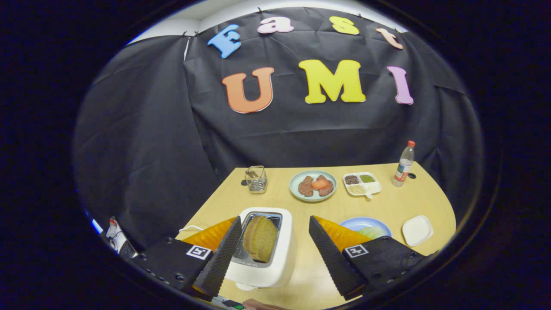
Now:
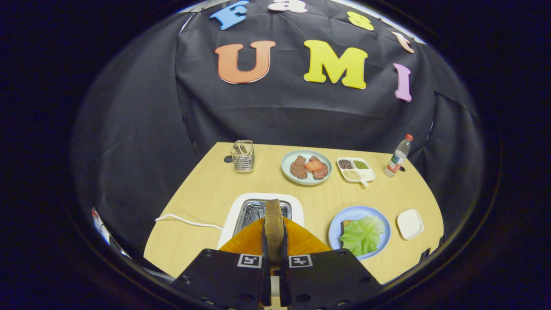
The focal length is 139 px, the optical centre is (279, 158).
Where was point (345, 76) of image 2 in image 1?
[344, 92]
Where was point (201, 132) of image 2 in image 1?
[221, 159]
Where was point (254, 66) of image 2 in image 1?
[259, 94]
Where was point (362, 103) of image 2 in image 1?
[365, 116]
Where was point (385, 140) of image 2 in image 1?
[397, 148]
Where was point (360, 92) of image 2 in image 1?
[361, 105]
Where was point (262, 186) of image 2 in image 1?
[273, 204]
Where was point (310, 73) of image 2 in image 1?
[310, 95]
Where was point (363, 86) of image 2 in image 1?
[363, 98]
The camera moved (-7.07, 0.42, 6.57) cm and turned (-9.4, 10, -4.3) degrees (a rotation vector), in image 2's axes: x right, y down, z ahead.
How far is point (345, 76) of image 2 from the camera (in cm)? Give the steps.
Match in image 1: (344, 92)
Lens distortion: too large to triangulate
Estimated depth ≈ 55.9 cm
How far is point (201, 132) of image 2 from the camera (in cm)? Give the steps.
Match in image 1: (221, 159)
Lens distortion: too large to triangulate
Estimated depth ≈ 74.2 cm
